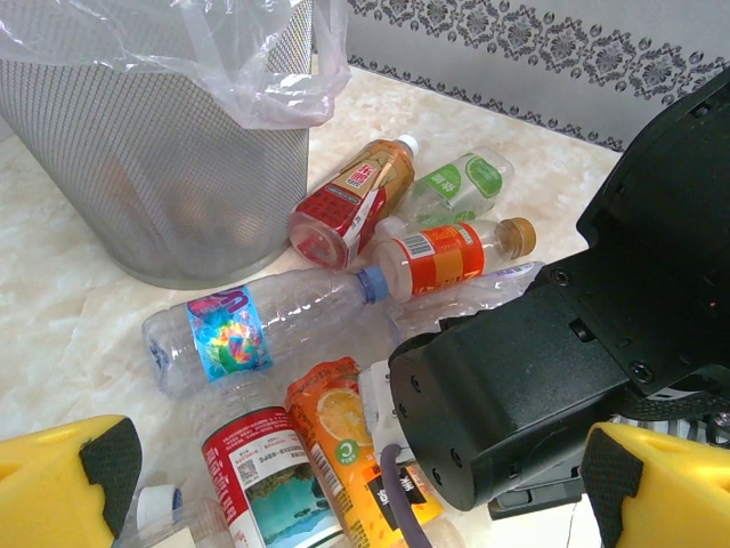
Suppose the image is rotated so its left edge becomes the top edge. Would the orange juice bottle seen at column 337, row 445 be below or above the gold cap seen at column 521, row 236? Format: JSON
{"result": "above"}
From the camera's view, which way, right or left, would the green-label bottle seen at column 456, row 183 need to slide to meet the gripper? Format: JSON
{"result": "left"}
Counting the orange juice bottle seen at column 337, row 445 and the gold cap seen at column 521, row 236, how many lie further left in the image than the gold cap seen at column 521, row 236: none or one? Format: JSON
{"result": "one"}
